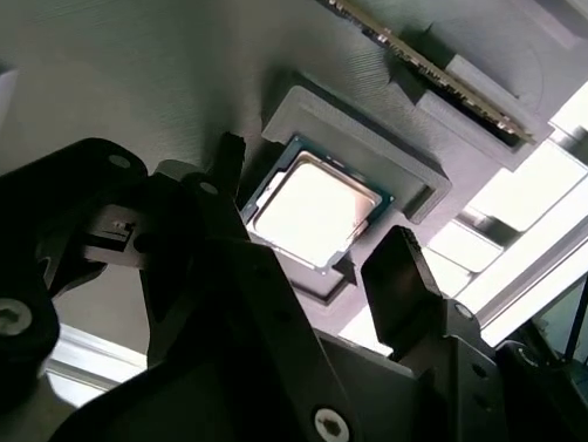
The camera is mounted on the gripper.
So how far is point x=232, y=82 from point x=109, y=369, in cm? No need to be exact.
Straight line: 15 cm.
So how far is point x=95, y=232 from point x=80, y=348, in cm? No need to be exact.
Straight line: 13 cm.
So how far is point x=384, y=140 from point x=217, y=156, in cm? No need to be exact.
Straight line: 5 cm.
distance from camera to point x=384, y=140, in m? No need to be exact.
That's 0.13 m.
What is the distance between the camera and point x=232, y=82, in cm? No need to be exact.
Point x=232, y=82 sits about 13 cm away.
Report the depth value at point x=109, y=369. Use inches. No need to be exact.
Approximately 8 in.
